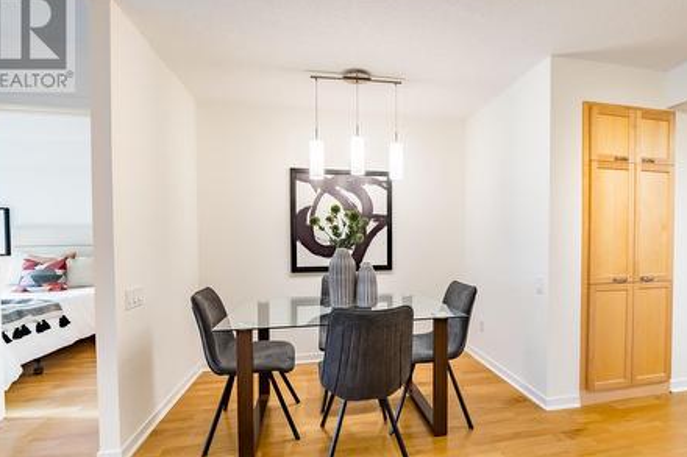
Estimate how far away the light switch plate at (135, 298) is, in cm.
202.3
